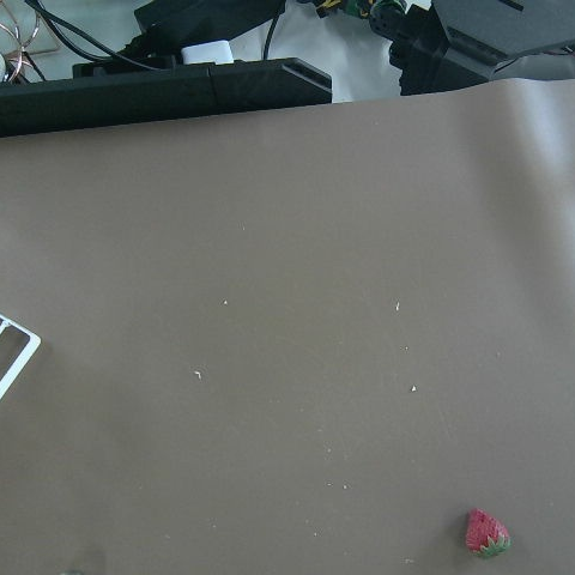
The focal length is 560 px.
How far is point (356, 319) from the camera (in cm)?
47.8
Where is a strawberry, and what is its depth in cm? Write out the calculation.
Pixel: (486, 533)
Opposite edges: (469, 548), (497, 520)
Span in pixels = √((497 - 469)² + (548 - 520)²) = 40 px
Physical span ≈ 3.0 cm
Distance = focal length · physical span / span in pixels = 560 · 3.0 / 40 = 42.0 cm
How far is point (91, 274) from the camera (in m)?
0.47
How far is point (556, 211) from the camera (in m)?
0.52
